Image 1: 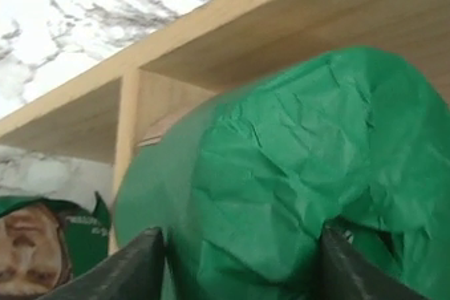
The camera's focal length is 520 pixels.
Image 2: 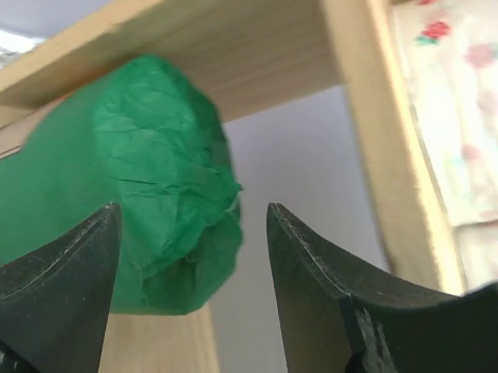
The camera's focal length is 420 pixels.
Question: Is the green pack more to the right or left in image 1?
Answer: Right.

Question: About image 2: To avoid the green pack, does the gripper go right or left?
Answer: Right.

